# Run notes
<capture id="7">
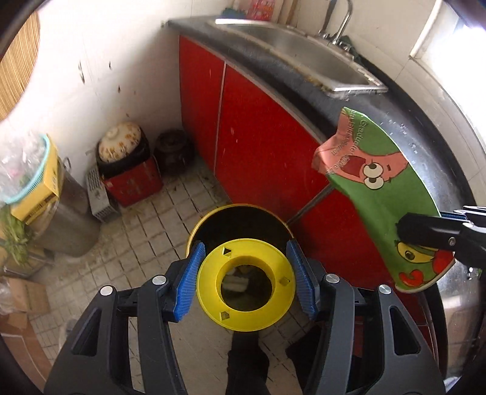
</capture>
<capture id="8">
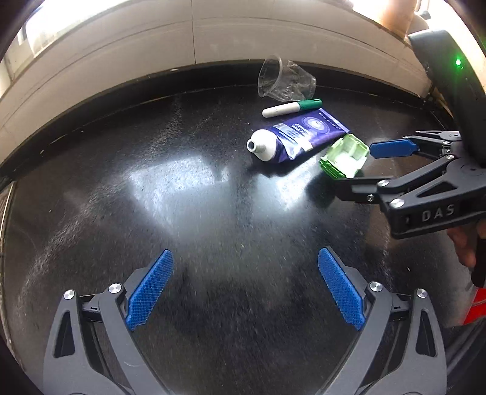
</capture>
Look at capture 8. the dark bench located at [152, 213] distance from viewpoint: 147 millimeters.
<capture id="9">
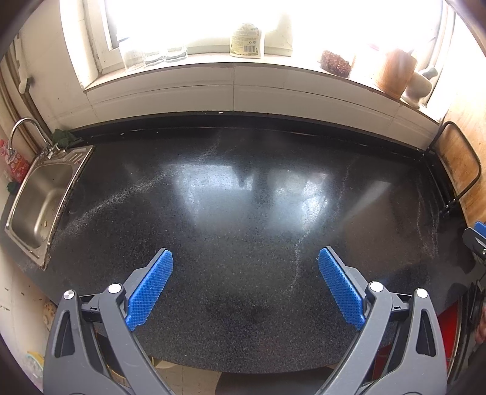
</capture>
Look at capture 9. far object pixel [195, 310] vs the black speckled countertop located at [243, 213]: The black speckled countertop located at [243, 213].
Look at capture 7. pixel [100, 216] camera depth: 710 millimeters.
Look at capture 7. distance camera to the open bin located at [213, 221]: 432 millimeters.
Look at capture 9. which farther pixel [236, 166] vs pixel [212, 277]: Pixel [236, 166].
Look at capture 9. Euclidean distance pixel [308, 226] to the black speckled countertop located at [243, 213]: 119 millimeters.
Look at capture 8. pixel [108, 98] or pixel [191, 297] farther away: Pixel [108, 98].
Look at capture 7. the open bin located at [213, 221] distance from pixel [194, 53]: 556 millimeters.
